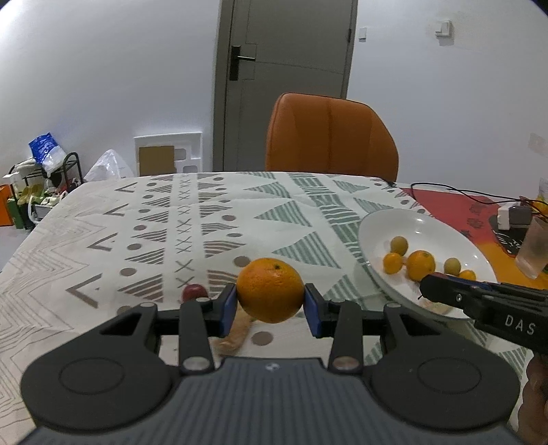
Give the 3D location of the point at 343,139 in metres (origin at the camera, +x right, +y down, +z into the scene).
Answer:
(0.237, -0.294, 0.784)

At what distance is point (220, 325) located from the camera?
97mm

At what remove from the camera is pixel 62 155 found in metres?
1.257

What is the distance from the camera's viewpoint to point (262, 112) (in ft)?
5.075

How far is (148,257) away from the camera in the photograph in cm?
26.4

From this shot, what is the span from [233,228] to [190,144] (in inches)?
55.59

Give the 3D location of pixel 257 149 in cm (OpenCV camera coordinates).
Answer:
(-10.0, -54.2, 167.5)

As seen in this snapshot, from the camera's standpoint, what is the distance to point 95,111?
49.53 inches

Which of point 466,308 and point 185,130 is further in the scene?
point 185,130

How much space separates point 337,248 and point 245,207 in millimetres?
150

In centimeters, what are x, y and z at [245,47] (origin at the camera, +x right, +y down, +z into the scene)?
(-16.7, -112.6, 128.0)

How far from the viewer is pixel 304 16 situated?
3.982 feet

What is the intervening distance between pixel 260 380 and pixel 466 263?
14.25 inches

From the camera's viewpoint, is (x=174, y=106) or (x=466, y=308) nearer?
(x=466, y=308)

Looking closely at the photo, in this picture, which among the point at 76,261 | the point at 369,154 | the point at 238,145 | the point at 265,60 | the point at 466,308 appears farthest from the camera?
the point at 238,145

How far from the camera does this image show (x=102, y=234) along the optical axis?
293mm

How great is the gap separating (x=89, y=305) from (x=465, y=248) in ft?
1.578

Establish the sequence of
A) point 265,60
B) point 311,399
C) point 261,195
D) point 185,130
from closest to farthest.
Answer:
1. point 311,399
2. point 261,195
3. point 265,60
4. point 185,130

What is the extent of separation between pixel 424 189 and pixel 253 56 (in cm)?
133.1

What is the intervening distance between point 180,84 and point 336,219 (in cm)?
146.5

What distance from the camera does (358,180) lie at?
1.751 ft

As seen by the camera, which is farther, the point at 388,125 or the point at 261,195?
the point at 388,125

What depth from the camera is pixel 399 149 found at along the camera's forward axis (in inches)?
45.57
